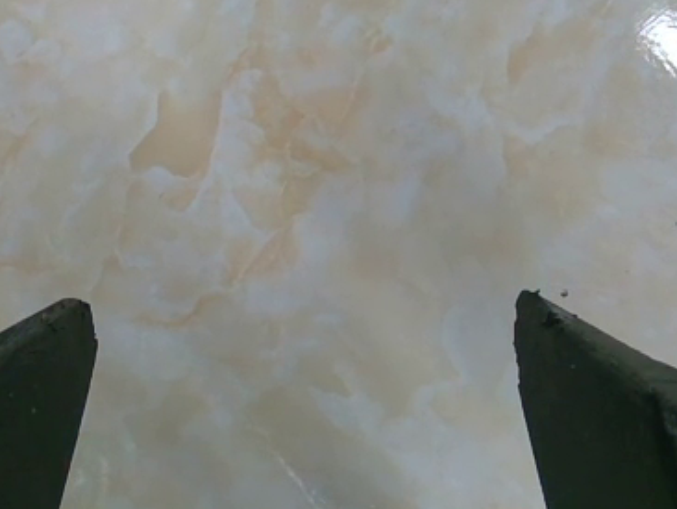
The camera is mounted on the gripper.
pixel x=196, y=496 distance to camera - 259 mm
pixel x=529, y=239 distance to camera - 243 mm
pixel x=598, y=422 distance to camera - 108 mm
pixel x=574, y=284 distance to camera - 241 mm
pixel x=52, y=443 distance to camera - 125 mm
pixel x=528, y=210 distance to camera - 243 mm
